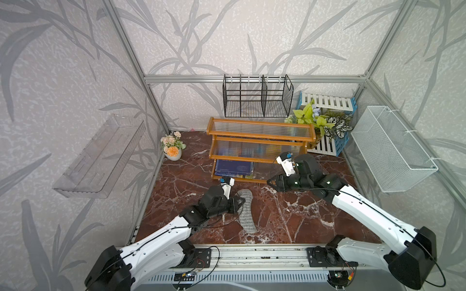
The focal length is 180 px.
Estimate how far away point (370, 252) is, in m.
0.528
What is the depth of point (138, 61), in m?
0.890
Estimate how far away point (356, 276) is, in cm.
69.7
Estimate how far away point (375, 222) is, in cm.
44.6
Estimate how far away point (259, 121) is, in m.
1.219
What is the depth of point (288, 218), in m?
0.860
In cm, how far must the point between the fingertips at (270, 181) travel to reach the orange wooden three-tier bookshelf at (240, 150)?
36.6
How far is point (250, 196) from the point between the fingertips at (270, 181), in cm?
13.3
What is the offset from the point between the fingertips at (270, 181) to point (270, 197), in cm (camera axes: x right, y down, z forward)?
2.2, 11.6, 17.2
